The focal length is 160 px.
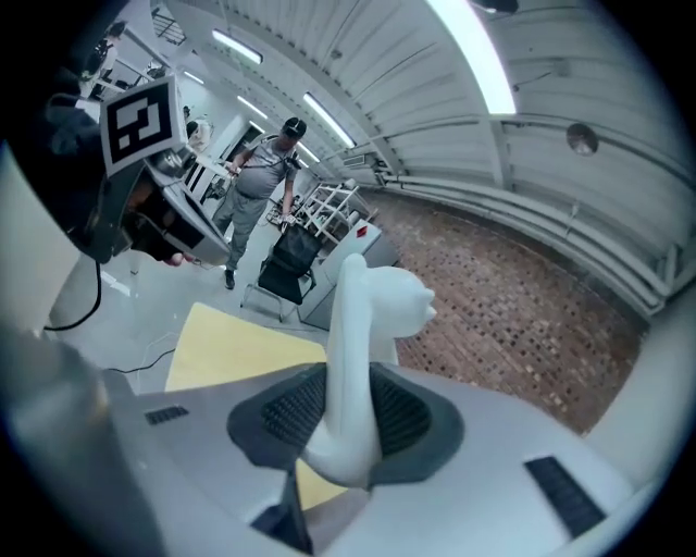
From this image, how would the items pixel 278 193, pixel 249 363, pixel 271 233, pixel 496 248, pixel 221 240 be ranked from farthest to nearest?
pixel 278 193
pixel 271 233
pixel 496 248
pixel 249 363
pixel 221 240

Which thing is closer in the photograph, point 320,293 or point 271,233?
point 320,293

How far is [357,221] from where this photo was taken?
2840mm

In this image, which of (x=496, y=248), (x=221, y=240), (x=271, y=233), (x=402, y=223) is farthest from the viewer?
(x=271, y=233)

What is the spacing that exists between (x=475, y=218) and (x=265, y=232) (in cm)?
400.6

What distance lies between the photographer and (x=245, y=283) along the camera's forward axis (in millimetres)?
1751

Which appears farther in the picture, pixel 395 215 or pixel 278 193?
pixel 278 193

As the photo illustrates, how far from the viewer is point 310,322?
6.664ft

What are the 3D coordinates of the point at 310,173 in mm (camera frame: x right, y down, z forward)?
(-1209, -3299, 4419)

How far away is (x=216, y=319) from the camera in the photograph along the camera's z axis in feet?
1.499

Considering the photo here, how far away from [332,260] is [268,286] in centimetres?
90.5

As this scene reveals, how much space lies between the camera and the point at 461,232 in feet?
5.317

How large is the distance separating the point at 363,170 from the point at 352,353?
12.421 feet

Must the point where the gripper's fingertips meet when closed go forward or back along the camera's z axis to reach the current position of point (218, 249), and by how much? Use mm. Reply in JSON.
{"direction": "forward", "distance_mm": 35}

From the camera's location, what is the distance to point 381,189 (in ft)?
10.367

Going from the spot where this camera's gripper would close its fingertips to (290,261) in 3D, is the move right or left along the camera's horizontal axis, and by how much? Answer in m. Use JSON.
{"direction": "left", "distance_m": 0.632}

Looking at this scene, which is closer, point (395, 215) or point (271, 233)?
point (395, 215)

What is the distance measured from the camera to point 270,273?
1.494 metres

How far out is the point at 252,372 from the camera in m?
0.418

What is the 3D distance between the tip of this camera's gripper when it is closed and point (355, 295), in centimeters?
4.5

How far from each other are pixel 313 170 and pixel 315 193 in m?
1.011

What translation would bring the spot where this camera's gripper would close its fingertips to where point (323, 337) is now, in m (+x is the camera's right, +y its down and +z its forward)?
(-0.341, 0.696, 1.970)

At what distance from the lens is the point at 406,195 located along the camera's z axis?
100.15 inches

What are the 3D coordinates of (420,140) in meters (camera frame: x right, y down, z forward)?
(0.910, -1.816, 1.638)

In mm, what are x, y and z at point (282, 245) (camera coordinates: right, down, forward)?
(-700, -369, 1598)

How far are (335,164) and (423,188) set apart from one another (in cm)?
308.7

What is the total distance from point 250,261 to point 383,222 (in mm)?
2171
